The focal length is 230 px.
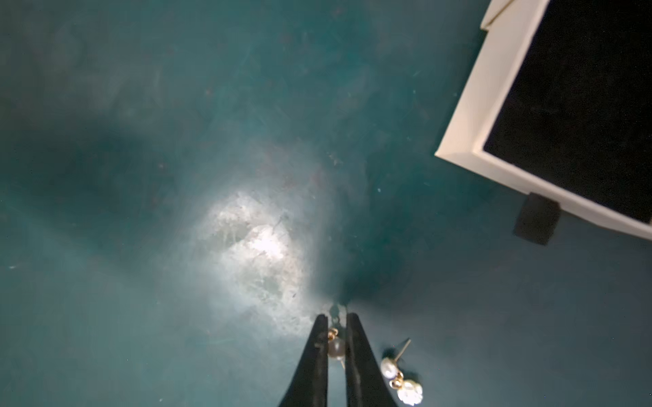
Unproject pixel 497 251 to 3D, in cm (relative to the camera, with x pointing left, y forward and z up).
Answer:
(-8.1, 10.8, -2.2)

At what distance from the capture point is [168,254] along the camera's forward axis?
12.0 centimetres

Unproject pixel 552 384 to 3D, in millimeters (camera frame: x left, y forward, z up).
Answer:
(-113, 114, -86)

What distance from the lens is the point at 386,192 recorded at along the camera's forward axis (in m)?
0.11

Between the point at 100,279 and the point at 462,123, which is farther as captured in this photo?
the point at 100,279

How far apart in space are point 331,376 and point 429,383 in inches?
2.01

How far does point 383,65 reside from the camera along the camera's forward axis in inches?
3.98

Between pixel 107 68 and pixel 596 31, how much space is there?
207 mm

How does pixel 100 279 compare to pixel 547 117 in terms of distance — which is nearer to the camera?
pixel 547 117

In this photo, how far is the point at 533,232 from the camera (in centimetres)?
8.5

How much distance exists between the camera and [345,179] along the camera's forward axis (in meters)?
0.11

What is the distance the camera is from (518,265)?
0.354 feet

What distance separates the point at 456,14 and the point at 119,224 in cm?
18.7

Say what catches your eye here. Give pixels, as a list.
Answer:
- small pearl-like earring (336,347)

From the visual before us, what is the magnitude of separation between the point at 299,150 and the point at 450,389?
0.452 ft

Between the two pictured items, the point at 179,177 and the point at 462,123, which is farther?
the point at 179,177

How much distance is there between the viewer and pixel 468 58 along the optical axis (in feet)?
0.32

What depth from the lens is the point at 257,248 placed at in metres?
0.12
